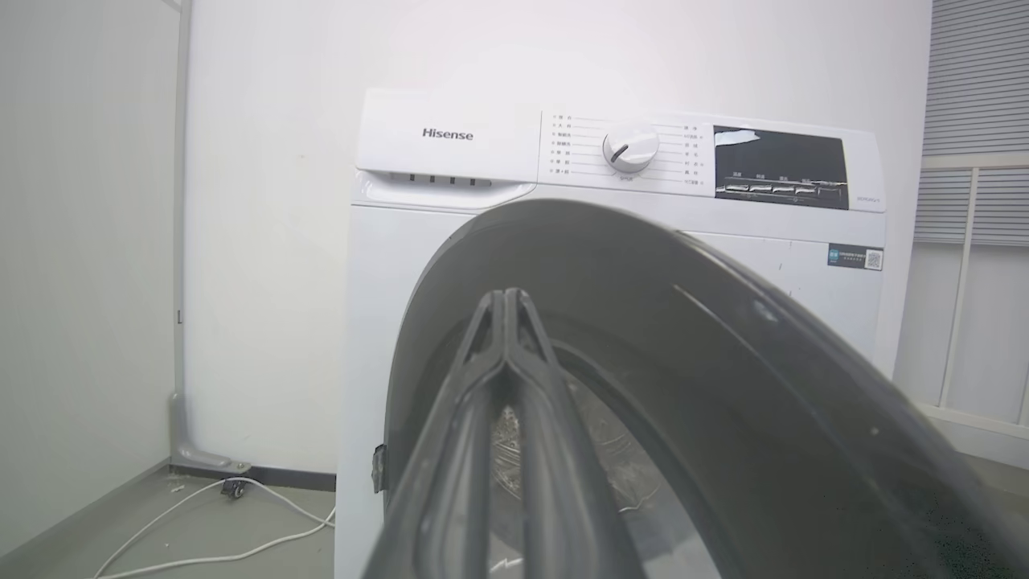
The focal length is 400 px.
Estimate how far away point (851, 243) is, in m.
0.426
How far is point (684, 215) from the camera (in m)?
0.427
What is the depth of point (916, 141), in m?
1.025
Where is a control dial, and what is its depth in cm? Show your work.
Pixel: (629, 147)
Endpoints: (602, 147), (657, 147)
Span in pixels = 657 - 602 = 55 px
Physical span ~ 5.7 cm
Depth = focal length * physical span / span in pixels = 400 * 5.7 / 55 = 41.5 cm
